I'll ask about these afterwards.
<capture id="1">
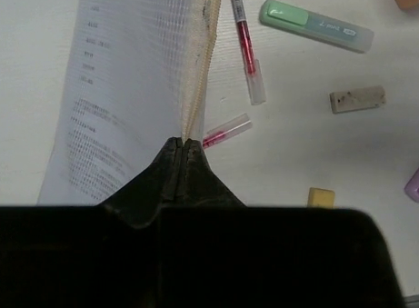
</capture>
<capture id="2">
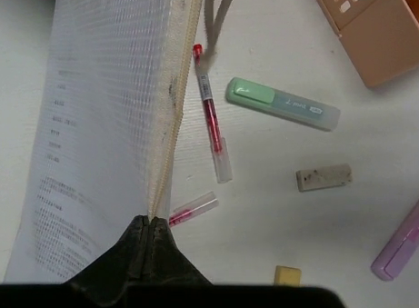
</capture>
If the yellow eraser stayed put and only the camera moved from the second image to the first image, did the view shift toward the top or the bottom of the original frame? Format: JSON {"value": "the bottom"}
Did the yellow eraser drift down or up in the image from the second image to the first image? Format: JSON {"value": "up"}
